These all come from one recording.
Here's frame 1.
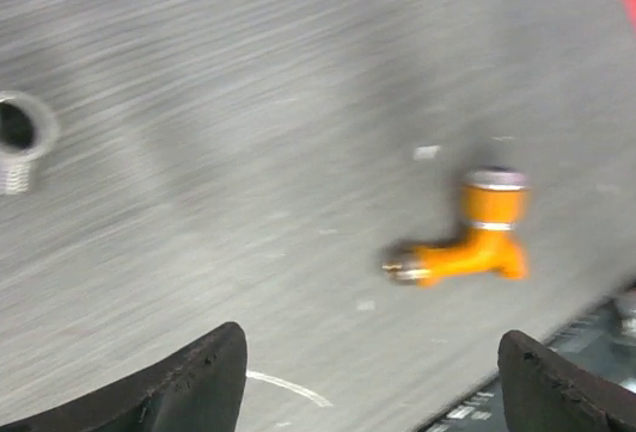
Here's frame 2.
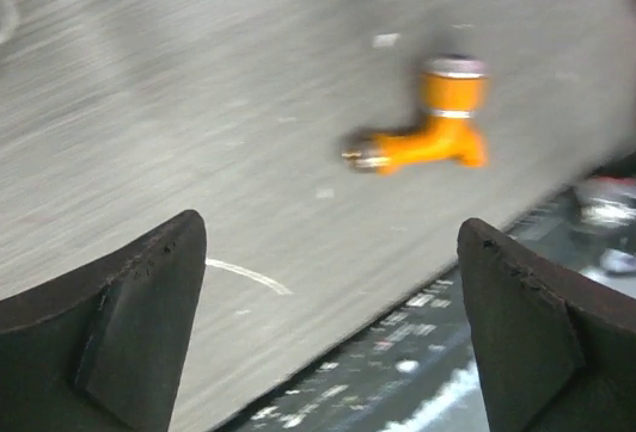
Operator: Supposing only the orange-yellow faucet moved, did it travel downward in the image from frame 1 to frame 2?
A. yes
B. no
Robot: B
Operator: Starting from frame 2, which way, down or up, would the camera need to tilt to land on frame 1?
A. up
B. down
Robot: A
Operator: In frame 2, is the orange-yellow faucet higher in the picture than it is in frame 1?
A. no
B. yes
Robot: B
